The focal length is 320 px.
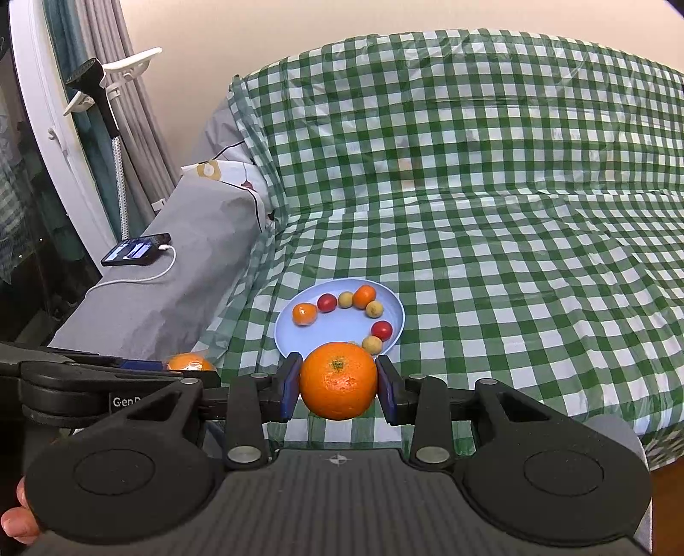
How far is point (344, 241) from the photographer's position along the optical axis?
67.2 cm

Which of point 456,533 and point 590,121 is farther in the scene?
point 590,121

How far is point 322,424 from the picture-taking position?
14.67 inches

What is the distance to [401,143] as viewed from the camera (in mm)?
720

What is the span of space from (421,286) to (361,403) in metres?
0.442

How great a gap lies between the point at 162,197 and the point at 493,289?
1.055m

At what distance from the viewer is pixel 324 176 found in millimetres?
787

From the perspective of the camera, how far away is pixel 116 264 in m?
0.469

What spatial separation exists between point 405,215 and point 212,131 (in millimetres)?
558

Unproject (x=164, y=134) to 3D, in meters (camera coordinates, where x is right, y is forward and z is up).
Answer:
(-0.666, 0.991, 0.577)

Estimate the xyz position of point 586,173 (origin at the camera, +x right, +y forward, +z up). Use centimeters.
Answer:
(66.3, 62.8, 30.3)

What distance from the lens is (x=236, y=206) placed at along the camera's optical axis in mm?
661

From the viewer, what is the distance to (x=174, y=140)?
100.4 centimetres

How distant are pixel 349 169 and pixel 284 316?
448mm

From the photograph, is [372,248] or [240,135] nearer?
[372,248]

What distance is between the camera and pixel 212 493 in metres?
0.045

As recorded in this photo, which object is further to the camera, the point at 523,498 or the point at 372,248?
the point at 372,248

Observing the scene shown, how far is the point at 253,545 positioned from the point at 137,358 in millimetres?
432

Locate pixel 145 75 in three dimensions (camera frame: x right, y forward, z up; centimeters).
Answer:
(-71.8, 83.3, 78.1)

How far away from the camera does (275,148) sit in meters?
0.756

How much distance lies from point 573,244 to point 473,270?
23.9 centimetres

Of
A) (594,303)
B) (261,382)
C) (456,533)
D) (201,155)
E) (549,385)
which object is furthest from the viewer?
(201,155)

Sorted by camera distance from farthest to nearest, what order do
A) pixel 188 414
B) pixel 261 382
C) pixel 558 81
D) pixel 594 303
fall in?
pixel 558 81
pixel 594 303
pixel 261 382
pixel 188 414
